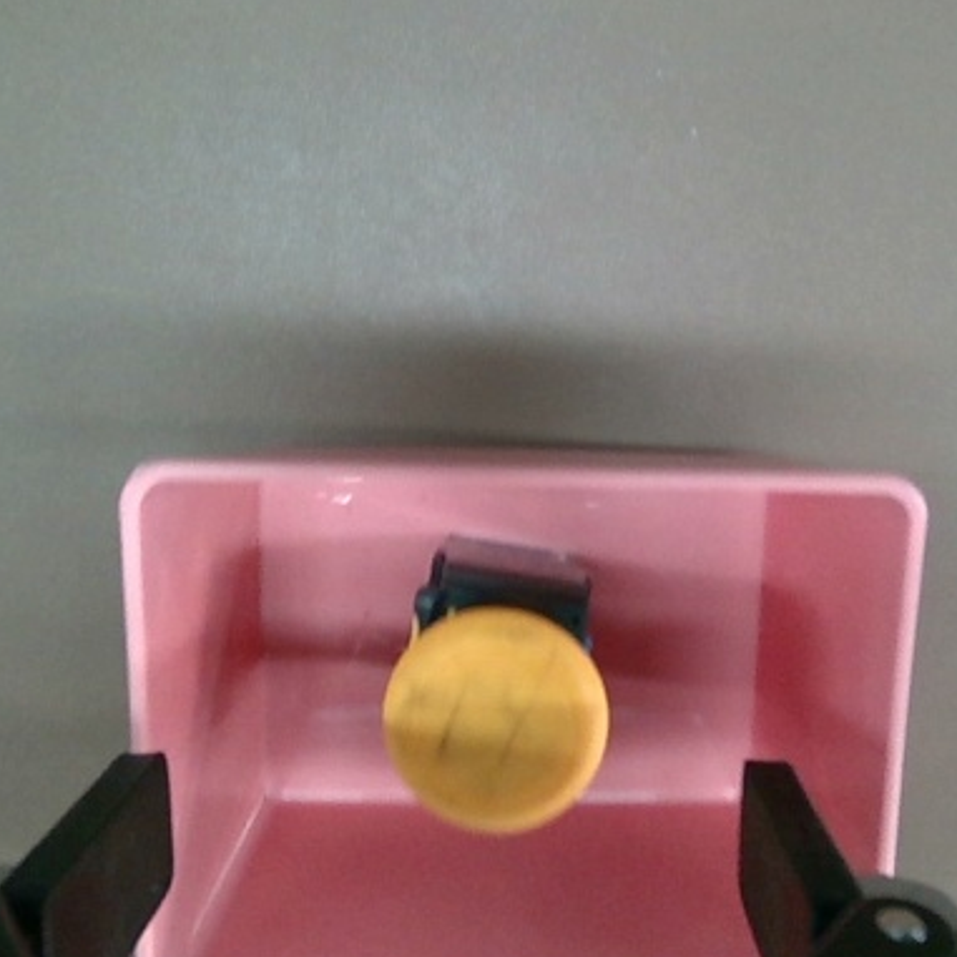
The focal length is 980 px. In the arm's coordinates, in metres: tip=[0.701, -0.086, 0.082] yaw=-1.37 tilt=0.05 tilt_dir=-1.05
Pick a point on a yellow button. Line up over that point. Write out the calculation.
Yellow button: at (498, 717)
Spot straight below the gripper: (464, 784)
Error right in the image: about 0.007 m
Error up in the image: about 0.012 m
Image right, in the arm's axes = (cos(yaw), sin(yaw)) = (cos(-1.37), sin(-1.37)) = (0.199, -0.980)
Image up, in the arm's axes = (-sin(yaw), cos(yaw)) = (0.980, 0.199)
Move = error right * image right + error up * image up = 0.007 * (0.199, -0.980) + 0.012 * (0.980, 0.199) = (0.013, -0.004) m
Goal = tip + move = (0.701, -0.086) + (0.013, -0.004) = (0.714, -0.090) m
Distance to move = sqrt(0.013^2 + (-0.004)^2) = 0.014 m
Lined up before moving (within 0.02 m)? 0.014 < 0.02, so yes
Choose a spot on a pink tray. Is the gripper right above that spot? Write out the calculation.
Pink tray: at (754, 609)
Spot straight below the gripper: (464, 784)
Error right in the image: about 0.075 m
Error up in the image: about 0.005 m
Image right, in the arm's axes = (cos(yaw), sin(yaw)) = (cos(-1.37), sin(-1.37)) = (0.199, -0.980)
Image up, in the arm's axes = (-sin(yaw), cos(yaw)) = (0.980, 0.199)
Move = error right * image right + error up * image up = 0.075 * (0.199, -0.980) + 0.005 * (0.980, 0.199) = (0.020, -0.073) m
Goal = tip + move = (0.701, -0.086) + (0.020, -0.073) = (0.721, -0.159) m
Distance to move = sqrt(0.020^2 + (-0.073)^2) = 0.076 m
Lined up (within 0.02 m)? 0.076 >= 0.02, so no
